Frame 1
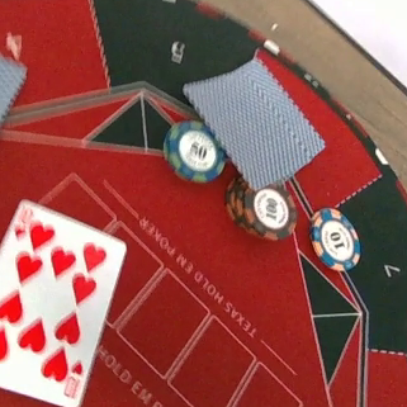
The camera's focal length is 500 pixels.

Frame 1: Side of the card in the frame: left.
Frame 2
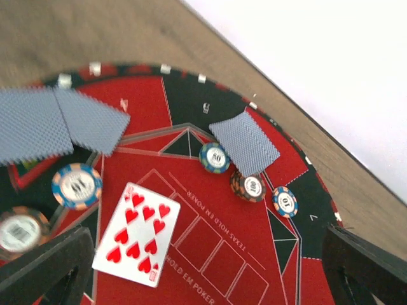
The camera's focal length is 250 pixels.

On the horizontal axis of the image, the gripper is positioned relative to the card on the right.
